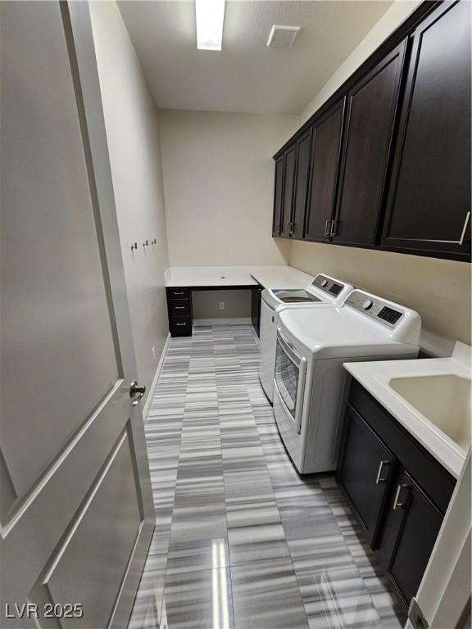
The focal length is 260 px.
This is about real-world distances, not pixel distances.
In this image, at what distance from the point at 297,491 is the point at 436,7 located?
2.40 m

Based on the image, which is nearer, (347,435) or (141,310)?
(347,435)

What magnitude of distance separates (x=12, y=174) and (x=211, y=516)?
5.72 feet

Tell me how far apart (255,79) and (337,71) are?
77 centimetres

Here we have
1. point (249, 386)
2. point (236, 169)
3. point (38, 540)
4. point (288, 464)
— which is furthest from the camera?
point (236, 169)

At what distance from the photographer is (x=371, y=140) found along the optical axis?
146cm

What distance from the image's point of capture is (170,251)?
3885mm

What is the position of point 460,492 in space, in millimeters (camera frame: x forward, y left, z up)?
(413, -351, -279)

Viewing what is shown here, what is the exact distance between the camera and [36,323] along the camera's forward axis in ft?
1.76

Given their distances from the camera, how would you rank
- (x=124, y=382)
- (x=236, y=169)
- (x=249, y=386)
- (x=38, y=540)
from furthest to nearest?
(x=236, y=169)
(x=249, y=386)
(x=124, y=382)
(x=38, y=540)

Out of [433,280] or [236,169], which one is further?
[236,169]

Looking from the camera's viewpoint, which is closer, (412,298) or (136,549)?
(136,549)

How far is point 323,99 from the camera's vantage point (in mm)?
2770

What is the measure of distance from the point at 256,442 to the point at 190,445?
19.6 inches

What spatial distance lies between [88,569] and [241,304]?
3.62 metres

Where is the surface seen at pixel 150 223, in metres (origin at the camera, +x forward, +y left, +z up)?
(2.72, 0.88, 0.93)

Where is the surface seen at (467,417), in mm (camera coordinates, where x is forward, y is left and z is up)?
(1254, -1100, -489)

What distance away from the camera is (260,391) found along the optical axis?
2578mm

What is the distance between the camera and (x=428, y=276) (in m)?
1.52

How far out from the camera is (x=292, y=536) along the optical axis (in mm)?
1395

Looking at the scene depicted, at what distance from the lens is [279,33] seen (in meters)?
1.96

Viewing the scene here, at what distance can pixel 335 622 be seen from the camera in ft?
3.55

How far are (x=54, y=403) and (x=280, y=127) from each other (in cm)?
416
